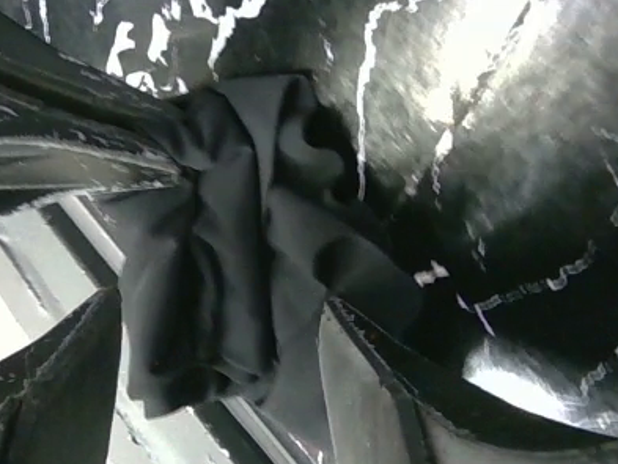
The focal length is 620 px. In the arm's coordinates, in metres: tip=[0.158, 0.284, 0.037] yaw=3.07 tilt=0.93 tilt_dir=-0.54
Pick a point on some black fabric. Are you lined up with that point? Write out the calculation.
Black fabric: pixel (239, 250)
Going straight down, the gripper lands at: (265, 282)
Gap right in the image ≈ -0.007 m
Gap up in the image ≈ 0.006 m
Image right, in the arm's axes = (cos(yaw), sin(yaw)) = (cos(3.07), sin(3.07)) = (-0.997, 0.072)
Image up, in the arm's axes = (-sin(yaw), cos(yaw)) = (-0.072, -0.997)
Move = gap right × image right + gap up × image up = -0.007 × (-0.997, 0.072) + 0.006 × (-0.072, -0.997) = (0.007, -0.006) m
Target = tip + move = (0.158, 0.284) + (0.007, -0.006) = (0.165, 0.278) m
Distance to move = √(0.007² + (-0.006)²) = 0.009 m
Lined up (within 0.02 m)? 0.009 < 0.02, so yes
